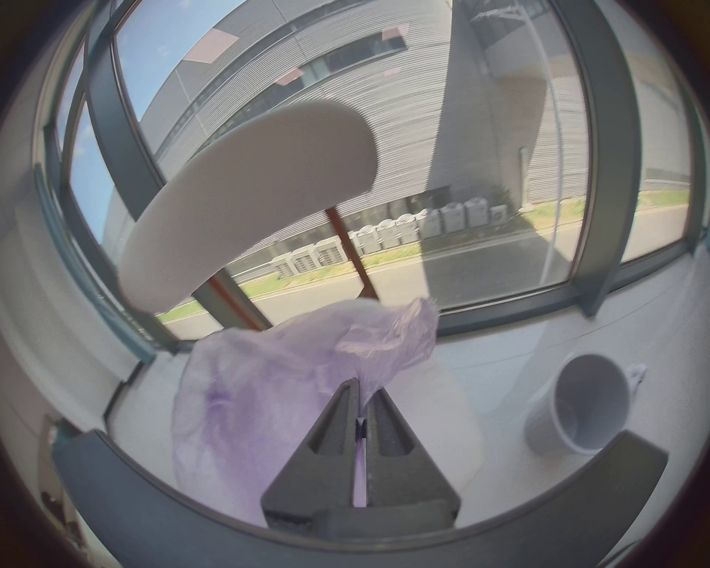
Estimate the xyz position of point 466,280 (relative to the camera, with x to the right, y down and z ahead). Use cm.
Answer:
(39.7, -1.0, 62.8)

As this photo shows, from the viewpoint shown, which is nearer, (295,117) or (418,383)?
(295,117)

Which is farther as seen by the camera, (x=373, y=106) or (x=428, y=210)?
(x=428, y=210)

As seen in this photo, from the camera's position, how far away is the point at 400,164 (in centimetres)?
44.4

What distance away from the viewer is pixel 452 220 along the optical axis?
514 millimetres

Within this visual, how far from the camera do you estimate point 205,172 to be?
0.636 feet

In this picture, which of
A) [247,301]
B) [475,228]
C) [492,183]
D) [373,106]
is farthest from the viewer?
[247,301]

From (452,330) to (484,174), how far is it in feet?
1.717

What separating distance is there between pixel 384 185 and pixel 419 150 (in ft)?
0.431

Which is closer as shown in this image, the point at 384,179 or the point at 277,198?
the point at 277,198

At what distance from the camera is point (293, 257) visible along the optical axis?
26.74 inches

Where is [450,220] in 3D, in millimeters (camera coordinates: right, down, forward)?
(281, -186, 514)

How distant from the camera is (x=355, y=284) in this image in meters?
0.710

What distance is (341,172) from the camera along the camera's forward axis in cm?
22.4

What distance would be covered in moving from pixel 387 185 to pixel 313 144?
337 mm

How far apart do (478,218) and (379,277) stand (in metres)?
0.377

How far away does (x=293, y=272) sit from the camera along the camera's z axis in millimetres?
724

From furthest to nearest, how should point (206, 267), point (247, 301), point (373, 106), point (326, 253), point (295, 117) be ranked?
1. point (247, 301)
2. point (326, 253)
3. point (373, 106)
4. point (206, 267)
5. point (295, 117)

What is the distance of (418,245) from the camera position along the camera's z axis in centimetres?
58.3

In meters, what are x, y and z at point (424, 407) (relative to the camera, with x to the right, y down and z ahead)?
(0.218, 0.390, 0.522)

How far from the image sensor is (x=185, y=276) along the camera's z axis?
0.273 meters

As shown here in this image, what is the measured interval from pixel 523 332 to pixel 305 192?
31.45 inches

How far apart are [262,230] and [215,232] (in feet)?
0.253
